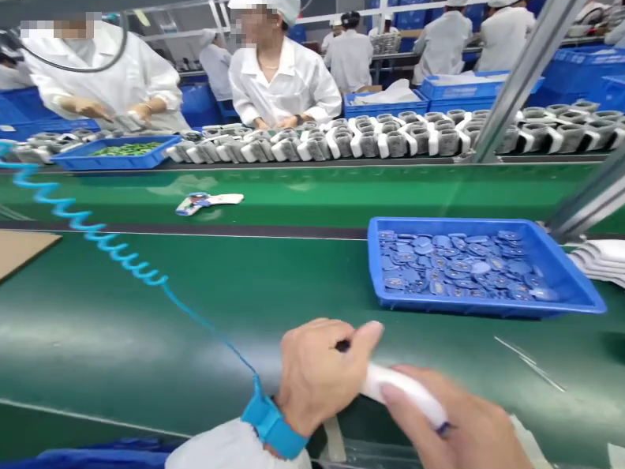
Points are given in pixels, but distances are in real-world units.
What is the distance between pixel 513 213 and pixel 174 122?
144.0cm

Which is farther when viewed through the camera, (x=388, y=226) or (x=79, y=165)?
(x=79, y=165)

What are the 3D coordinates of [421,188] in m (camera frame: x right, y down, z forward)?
(0.349, -0.197, 0.783)

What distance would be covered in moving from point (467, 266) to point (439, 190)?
49.9cm

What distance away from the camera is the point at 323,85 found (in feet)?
3.16

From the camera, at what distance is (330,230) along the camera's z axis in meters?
0.46

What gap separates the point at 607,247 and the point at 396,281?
297mm

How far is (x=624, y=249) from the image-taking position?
0.36 meters

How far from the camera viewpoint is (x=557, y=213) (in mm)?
406

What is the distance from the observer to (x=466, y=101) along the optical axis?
5.135 feet

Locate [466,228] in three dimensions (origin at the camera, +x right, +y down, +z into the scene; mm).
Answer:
(264, -15, 429)

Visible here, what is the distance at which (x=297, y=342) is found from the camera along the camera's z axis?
25.3cm

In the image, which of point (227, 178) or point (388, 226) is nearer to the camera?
point (388, 226)

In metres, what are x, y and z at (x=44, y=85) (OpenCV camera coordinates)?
(-0.979, -0.726, 0.813)

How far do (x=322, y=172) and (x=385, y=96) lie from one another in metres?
1.45

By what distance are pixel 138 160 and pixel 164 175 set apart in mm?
96

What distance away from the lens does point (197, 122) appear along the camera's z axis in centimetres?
274.4

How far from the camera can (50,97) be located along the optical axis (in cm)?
84.4

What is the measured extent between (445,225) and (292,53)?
1025mm

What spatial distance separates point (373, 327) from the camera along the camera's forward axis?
269 mm
